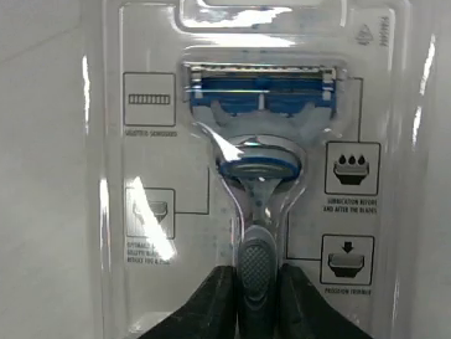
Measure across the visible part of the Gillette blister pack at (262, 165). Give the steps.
Actual size ≈ 10.5 cm
Edges: (88, 165), (424, 165)
Size in the image = 424 - 88 = 336 px
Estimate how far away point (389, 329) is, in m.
0.157
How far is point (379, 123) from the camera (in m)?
0.145
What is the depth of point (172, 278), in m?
0.162
